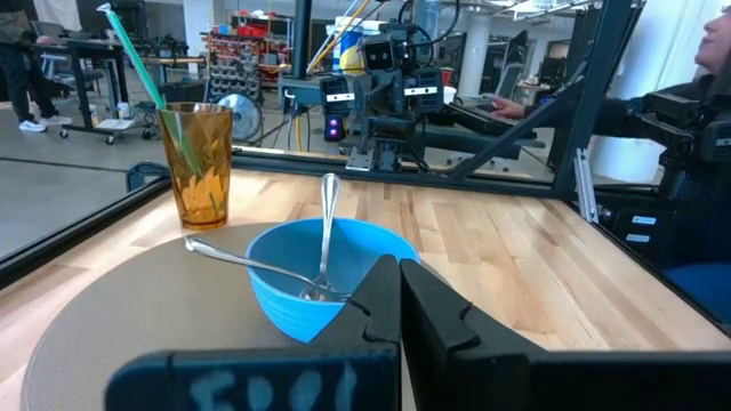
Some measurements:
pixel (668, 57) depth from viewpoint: 245cm
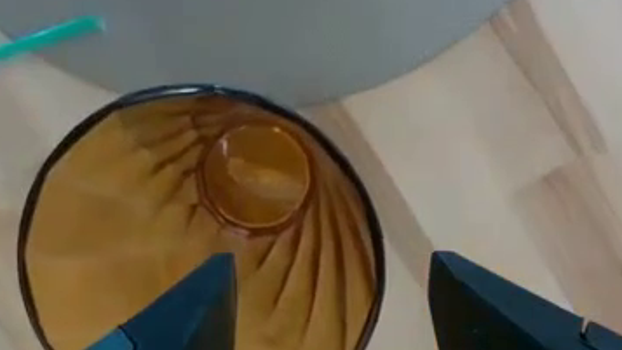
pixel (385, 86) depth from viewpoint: 28cm
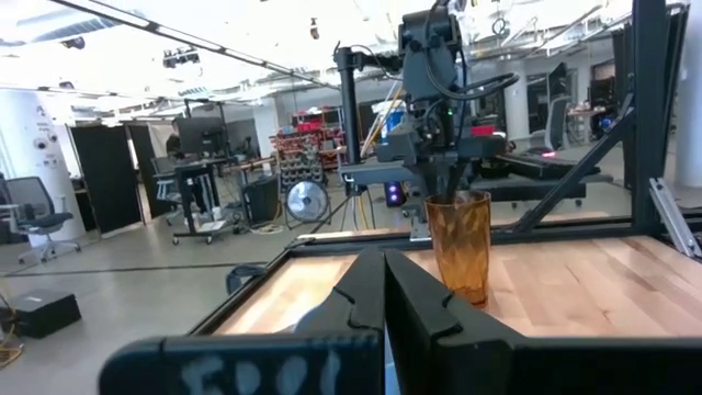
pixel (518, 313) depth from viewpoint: 49cm
